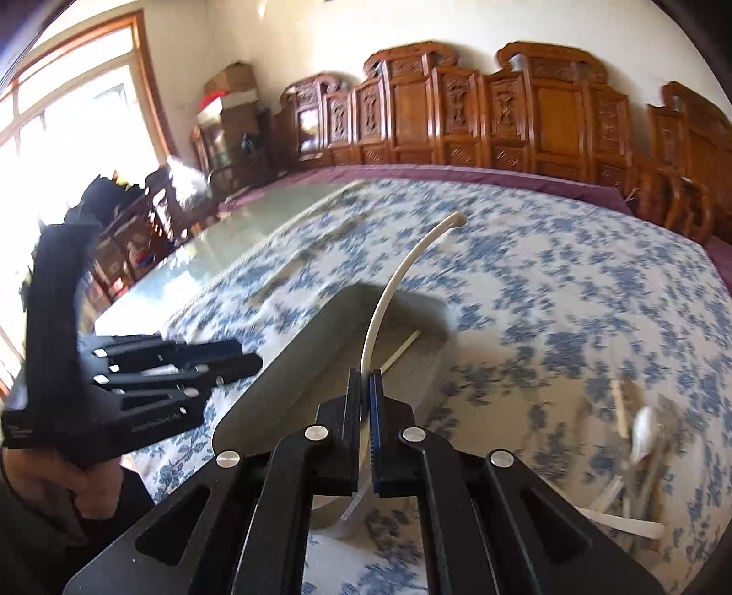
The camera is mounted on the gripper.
Question: For this photo, is the spot at pixel (171,249) or the spot at pixel (418,266) closer to the camera?
Answer: spot at pixel (418,266)

Question: For this photo, is the tray at (320,339) or the spot at pixel (503,228) closer to the camera?
Answer: tray at (320,339)

Question: For this photo, is the spot at pixel (512,501) or the spot at pixel (507,163) closer to the camera?
Answer: spot at pixel (512,501)

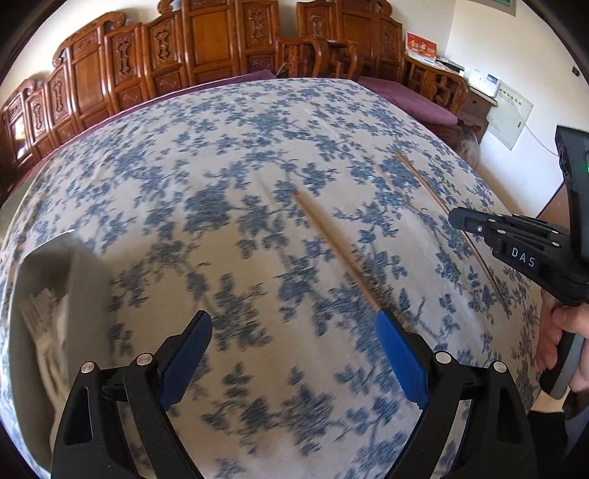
Question: For this photo, is the spot at pixel (469,303) or the blue-flowered tablecloth at (228,184) closer to the camera?
Answer: spot at pixel (469,303)

Question: For this photo, is the cloth at (331,251) or the spot at pixel (443,372) closer to the camera?
Answer: spot at pixel (443,372)

Question: For this photo, is the spot at pixel (217,170) or the spot at pixel (341,390) closer to the camera?
Answer: spot at pixel (341,390)

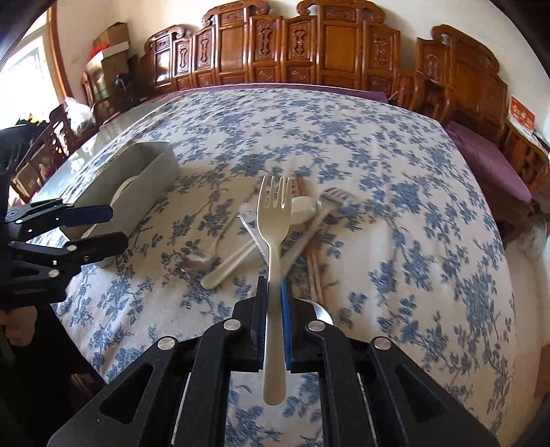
Question: For this photo, is the cream plastic fork at (274,220) or the floral tablecloth at (395,213) closer to the camera?
Answer: cream plastic fork

Question: For this photo, is the spot at pixel (379,98) or the spot at pixel (324,253) closer to the camera?
Answer: spot at pixel (324,253)

Question: For this photo, is the spot at pixel (343,343) or the spot at pixel (142,195) closer to the camera?
Answer: spot at pixel (343,343)

